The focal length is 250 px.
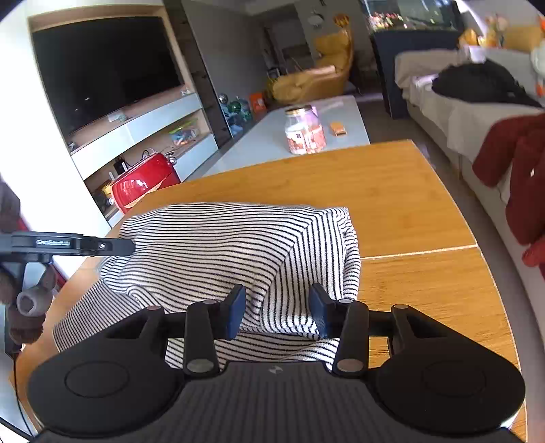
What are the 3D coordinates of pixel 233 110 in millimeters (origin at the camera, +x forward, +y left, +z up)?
(3140, 573, 1627)

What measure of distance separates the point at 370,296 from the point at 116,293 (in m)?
0.219

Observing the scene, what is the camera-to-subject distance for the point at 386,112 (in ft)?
7.526

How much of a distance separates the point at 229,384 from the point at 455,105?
1.278 meters

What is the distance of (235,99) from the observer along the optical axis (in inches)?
146.23

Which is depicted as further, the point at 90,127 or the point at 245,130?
the point at 245,130

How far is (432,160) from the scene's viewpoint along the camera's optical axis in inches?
49.35

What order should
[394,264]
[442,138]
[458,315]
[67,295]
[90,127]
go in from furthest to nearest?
[90,127]
[442,138]
[67,295]
[394,264]
[458,315]

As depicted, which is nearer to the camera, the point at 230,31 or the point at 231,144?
the point at 231,144

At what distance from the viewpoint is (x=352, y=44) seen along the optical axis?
75.64 inches

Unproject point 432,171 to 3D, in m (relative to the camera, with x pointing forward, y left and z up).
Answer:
(0.278, -0.202, 0.078)

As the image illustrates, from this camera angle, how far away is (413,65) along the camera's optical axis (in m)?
1.518

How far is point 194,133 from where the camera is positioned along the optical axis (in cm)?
257.7

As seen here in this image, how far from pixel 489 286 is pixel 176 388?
0.206m

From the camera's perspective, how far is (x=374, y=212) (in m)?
0.252

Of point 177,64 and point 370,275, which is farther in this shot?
point 177,64

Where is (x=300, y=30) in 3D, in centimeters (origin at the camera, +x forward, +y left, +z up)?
(465.2, -59.7, 477.4)

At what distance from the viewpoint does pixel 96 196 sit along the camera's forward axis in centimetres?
153.4

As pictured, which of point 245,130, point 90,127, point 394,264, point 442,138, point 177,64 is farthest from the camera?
point 245,130

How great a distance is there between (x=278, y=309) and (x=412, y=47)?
2.480 metres

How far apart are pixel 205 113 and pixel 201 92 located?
0.285m

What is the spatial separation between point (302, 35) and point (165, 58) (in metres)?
4.344

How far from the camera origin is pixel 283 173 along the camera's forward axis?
0.395m
